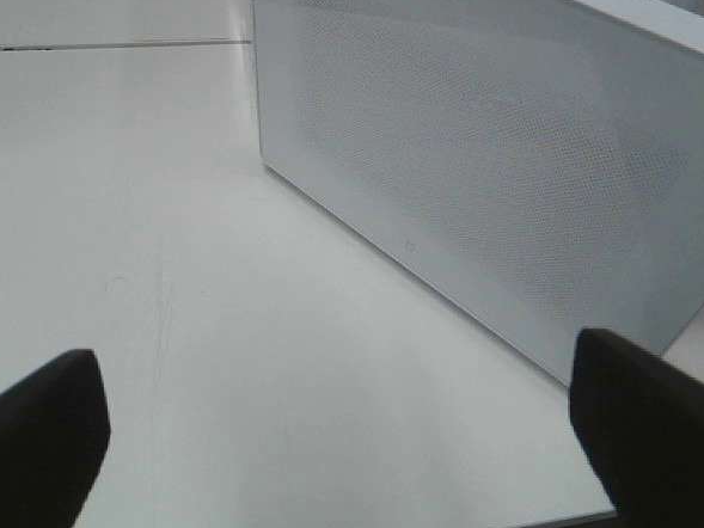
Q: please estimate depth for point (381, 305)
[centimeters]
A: 46.2 centimeters.
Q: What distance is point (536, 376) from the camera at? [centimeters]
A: 43.1 centimeters.
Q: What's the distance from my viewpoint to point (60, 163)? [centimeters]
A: 54.3 centimeters.
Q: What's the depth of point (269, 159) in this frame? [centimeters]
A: 53.7 centimeters.
